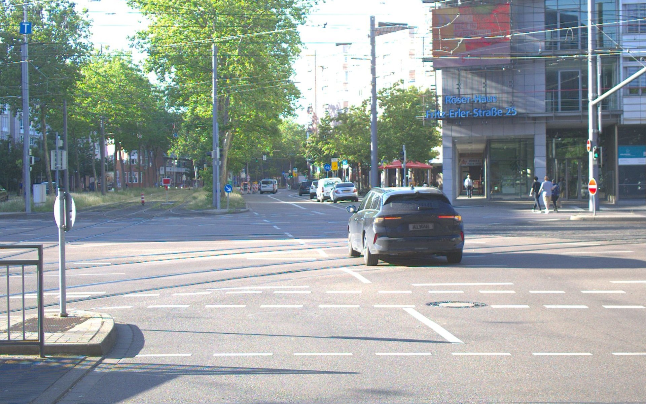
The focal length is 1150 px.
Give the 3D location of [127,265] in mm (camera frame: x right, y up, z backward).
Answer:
(-3658, -1258, -21750)

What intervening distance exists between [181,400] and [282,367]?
157 cm

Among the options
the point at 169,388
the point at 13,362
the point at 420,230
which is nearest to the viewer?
the point at 169,388

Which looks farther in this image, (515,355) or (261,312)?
(261,312)

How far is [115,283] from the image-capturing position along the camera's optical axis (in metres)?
18.4

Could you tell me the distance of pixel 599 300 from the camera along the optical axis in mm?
15095

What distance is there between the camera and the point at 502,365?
975cm

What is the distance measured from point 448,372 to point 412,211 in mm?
10762

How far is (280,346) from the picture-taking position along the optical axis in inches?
427

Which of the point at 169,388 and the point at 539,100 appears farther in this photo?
the point at 539,100

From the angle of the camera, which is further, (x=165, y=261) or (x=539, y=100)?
(x=539, y=100)

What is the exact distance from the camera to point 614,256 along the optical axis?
22762 mm

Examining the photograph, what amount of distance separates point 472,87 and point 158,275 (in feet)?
153

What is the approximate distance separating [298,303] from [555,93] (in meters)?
50.1

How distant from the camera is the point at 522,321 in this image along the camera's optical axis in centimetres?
1296

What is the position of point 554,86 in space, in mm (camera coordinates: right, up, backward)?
(12693, 6037, -62608)

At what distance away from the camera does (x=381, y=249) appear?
2051cm

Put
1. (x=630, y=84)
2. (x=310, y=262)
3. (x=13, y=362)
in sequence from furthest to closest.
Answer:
(x=630, y=84) → (x=310, y=262) → (x=13, y=362)

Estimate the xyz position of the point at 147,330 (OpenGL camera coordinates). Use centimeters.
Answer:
(-182, -138, -1207)

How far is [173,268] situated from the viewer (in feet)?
68.1

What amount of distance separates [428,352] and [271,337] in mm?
1808

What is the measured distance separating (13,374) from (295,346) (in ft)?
9.19

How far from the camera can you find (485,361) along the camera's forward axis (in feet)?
32.8
